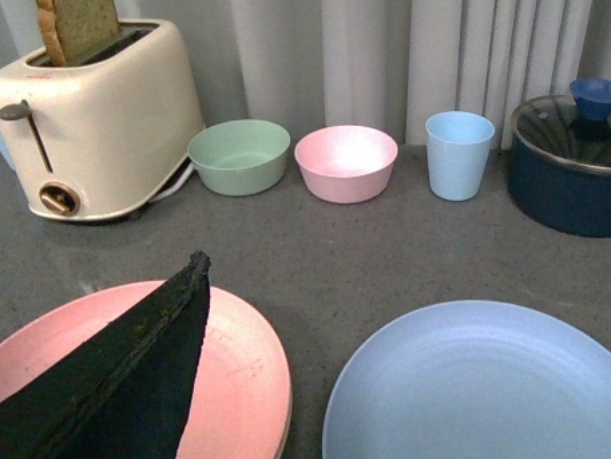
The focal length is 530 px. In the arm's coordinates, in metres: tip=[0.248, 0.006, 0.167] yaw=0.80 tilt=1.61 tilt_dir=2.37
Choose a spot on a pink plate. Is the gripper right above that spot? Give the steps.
Pink plate: at (241, 374)
Where the gripper would land: below the picture
Gap right in the picture ≈ -0.117 m
Gap up in the picture ≈ 0.190 m
Picture right, in the arm's axes = (cos(yaw), sin(yaw)) = (cos(0.80), sin(0.80)) = (0.697, 0.717)
Picture up, in the arm's axes = (-sin(yaw), cos(yaw)) = (-0.717, 0.697)
Move = gap right × picture right + gap up × picture up = -0.117 × (0.697, 0.717) + 0.190 × (-0.717, 0.697) = (-0.218, 0.049) m
Target = tip + move = (0.248, 0.006) + (-0.218, 0.049) = (0.030, 0.055) m
Distance to move = √((-0.218)² + 0.049²) = 0.223 m
Lined up (within 0.02 m)? 0.223 ≥ 0.02, so no
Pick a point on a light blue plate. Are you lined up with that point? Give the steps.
Light blue plate: at (502, 400)
Where the gripper would land: below the picture
Gap right in the picture ≈ 0.070 m
Gap up in the picture ≈ 0.176 m
Picture right, in the arm's axes = (cos(yaw), sin(yaw)) = (cos(0.80), sin(0.80)) = (0.697, 0.717)
Picture up, in the arm's axes = (-sin(yaw), cos(yaw)) = (-0.717, 0.697)
Move = gap right × picture right + gap up × picture up = 0.070 × (0.697, 0.717) + 0.176 × (-0.717, 0.697) = (-0.077, 0.173) m
Target = tip + move = (0.248, 0.006) + (-0.077, 0.173) = (0.171, 0.179) m
Distance to move = √((-0.077)² + 0.173²) = 0.189 m
Lined up (within 0.02 m)? 0.189 ≥ 0.02, so no
